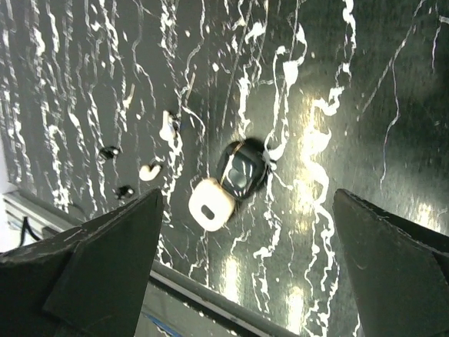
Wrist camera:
For the charging case at (211, 205), what's the left/right correction for the gripper in cm? Best guess: 3.6 centimetres to the left.
For the earbud at (148, 173), what's the left/right correction for the gripper in cm? Best guess: 12.2 centimetres to the left.
Estimate how far from the lens the charging case at (211, 205) is. Report lengths in cm. It's 29.9 centimetres away.
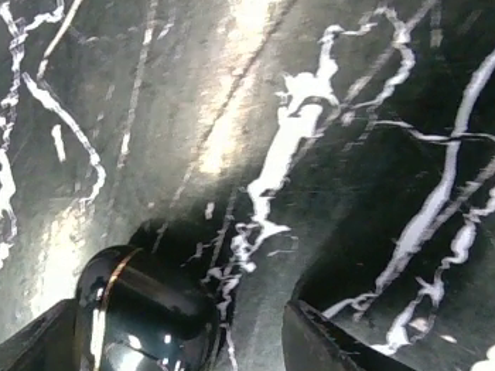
For the shiny black rounded charging case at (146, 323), what's the left/right correction for the gripper in cm? Best guess: 0.8 centimetres to the left.
Estimate how far from the lens the shiny black rounded charging case is. Report lengths in cm. It's 14.5 centimetres away.
